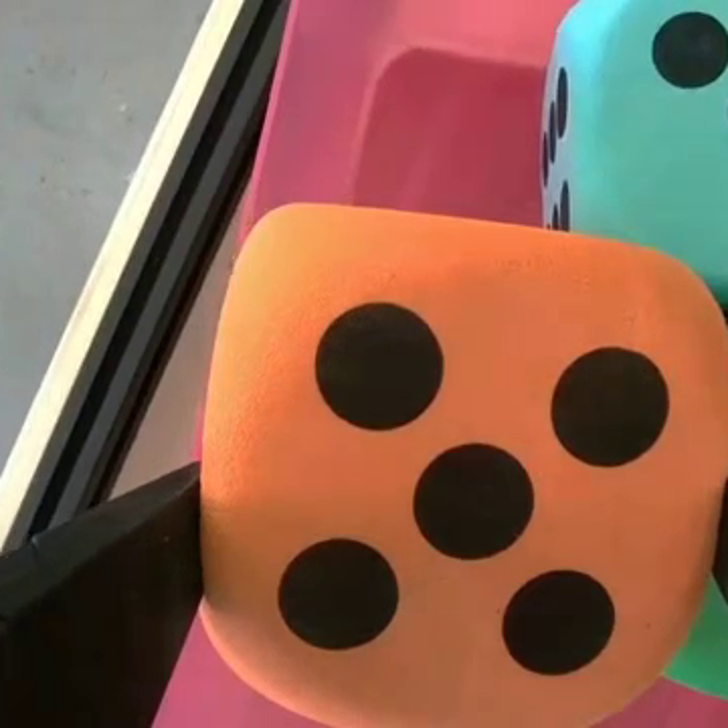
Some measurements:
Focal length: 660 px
If the camera were level and pointing due north, would the teal die at [722, 140] be toward the west or east? East.
To make the teal die at [722, 140] bump the orange die at [468, 476] by a sideways shove, should the shove go leftward or rightward, as the camera sees it? Leftward.
